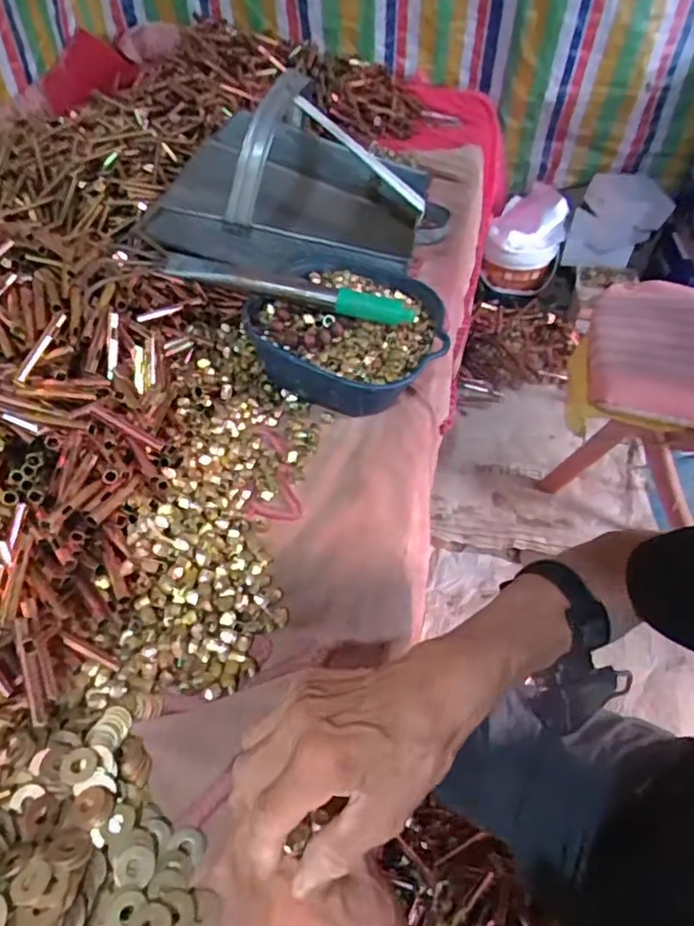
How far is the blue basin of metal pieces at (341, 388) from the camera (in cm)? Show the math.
Opposite edges: (248, 338), (450, 339)
Real span ≈ 24.2 cm
Apparent span = √((450 - 248)² + (339 - 338)²) = 202 px
Focal length ≈ 600 px
Depth = focal length · real span / apparent span = 600 · 24.2 / 202 = 71.9 cm
